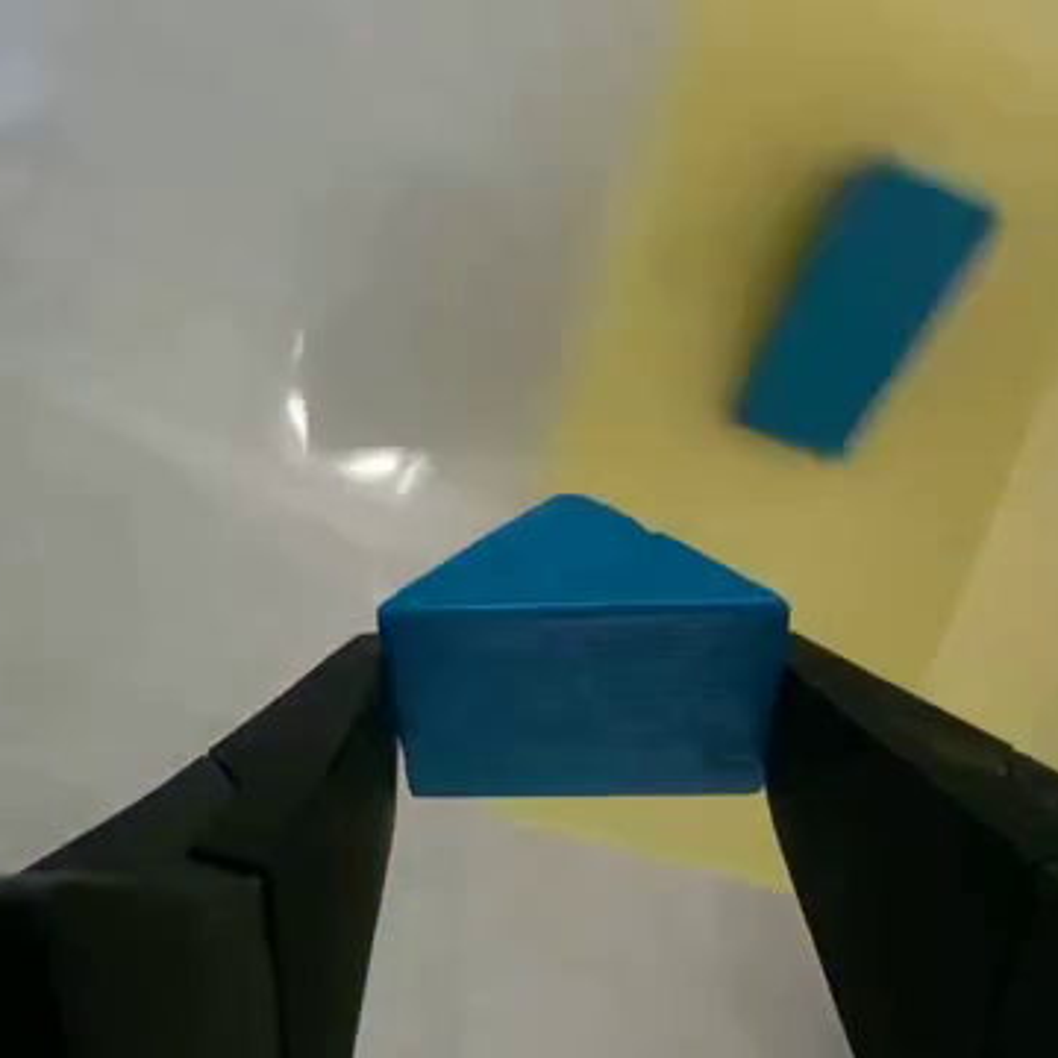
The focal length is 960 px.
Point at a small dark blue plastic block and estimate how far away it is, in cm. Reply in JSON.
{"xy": [583, 645], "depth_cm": 10.0}
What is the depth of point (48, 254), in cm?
21.8
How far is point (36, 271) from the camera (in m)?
0.219
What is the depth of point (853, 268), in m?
0.195
